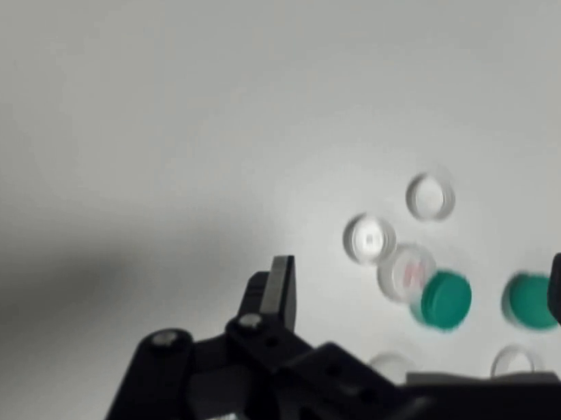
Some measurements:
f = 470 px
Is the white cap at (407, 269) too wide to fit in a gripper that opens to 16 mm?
Yes.
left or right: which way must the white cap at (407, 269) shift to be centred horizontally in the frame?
left
